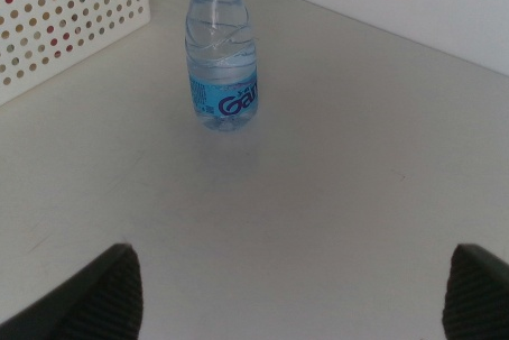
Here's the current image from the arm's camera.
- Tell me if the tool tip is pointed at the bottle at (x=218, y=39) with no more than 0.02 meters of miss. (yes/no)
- No
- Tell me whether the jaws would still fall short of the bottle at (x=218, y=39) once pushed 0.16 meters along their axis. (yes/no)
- Yes
